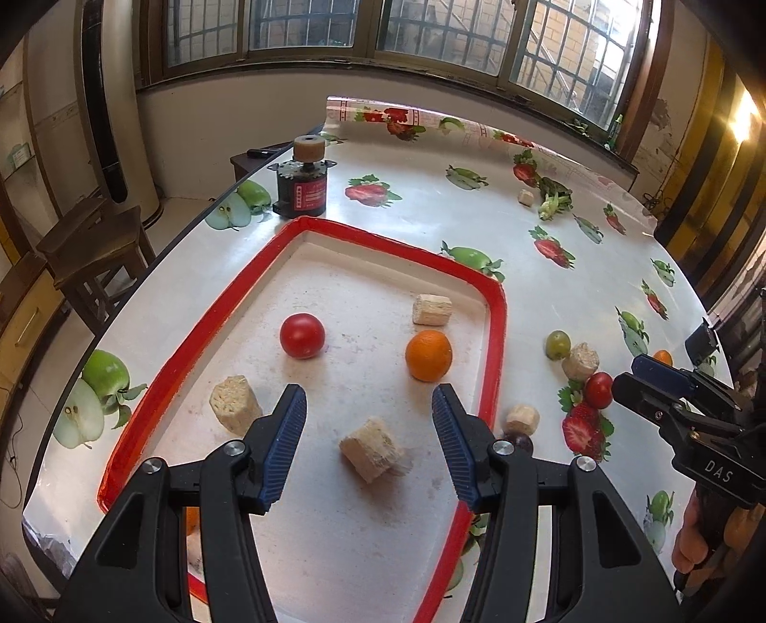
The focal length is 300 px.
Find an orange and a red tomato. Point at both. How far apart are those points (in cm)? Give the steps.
Orange: pixel (429, 351), depth ≈ 19.2 cm
Red tomato: pixel (301, 334), depth ≈ 19.3 cm
Difference across the image ≈ 8.6 cm
Depth difference = 19.3 - 19.2 = 0.1 cm
Straight-line distance = sqrt(difference across the image^2 + depth difference^2) = sqrt(8.6^2 + 0.1^2) = 8.6 cm
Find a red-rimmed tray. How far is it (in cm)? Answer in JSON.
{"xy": [166, 388], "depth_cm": 15.9}
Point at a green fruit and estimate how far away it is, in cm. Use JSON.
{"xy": [557, 342], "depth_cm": 22.6}
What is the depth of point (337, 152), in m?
0.448
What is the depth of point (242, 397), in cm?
15.0
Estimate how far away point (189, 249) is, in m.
0.245
